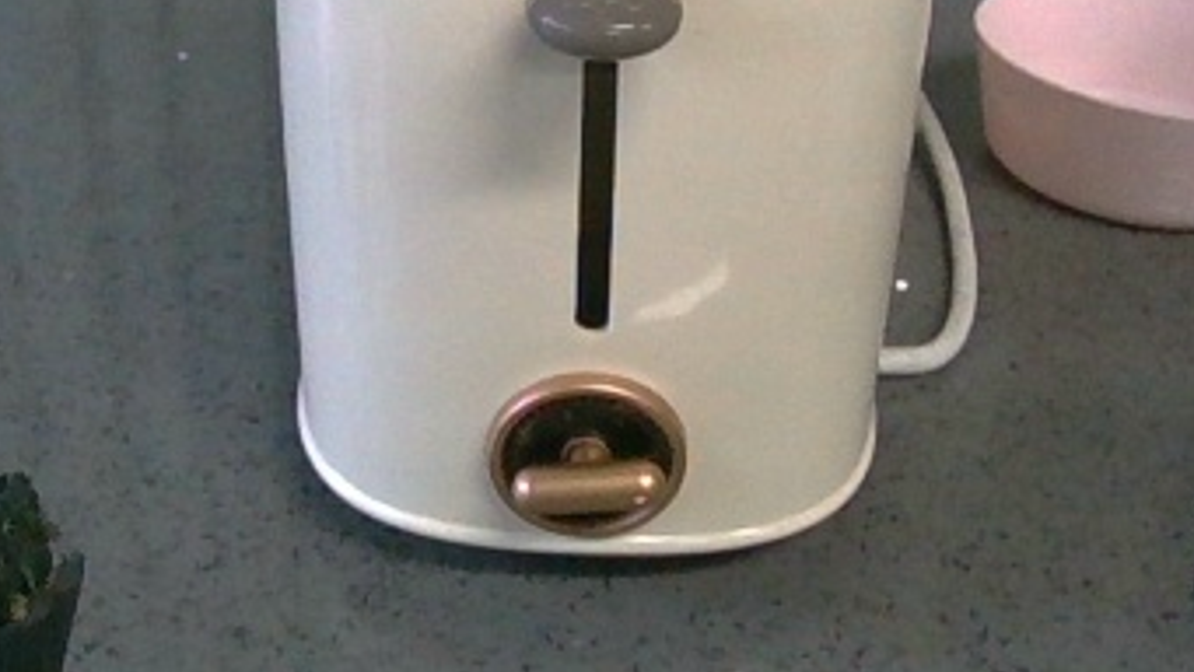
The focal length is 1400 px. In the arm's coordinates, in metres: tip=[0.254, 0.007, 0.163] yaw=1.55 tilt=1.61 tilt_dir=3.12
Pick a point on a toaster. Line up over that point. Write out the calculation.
Toaster: at (604, 8)
Spot straight below the gripper: below the picture
Offset right in the picture ≈ 0.010 m
Offset up in the picture ≈ 0.115 m
Picture right, in the arm's axes = (cos(yaw), sin(yaw)) = (cos(1.55), sin(1.55)) = (0.021, 1.000)
Picture up, in the arm's axes = (-sin(yaw), cos(yaw)) = (-1.000, 0.021)
Move = offset right × picture right + offset up × picture up = 0.010 × (0.021, 1.000) + 0.115 × (-1.000, 0.021) = (-0.115, 0.012) m
New position = tip + move = (0.254, 0.007) + (-0.115, 0.012) = (0.139, 0.019) m
Length of the move = √((-0.115)² + 0.012²) = 0.116 m
Lined up before moving (within 0.02 m)? 0.116 ≥ 0.02, so no
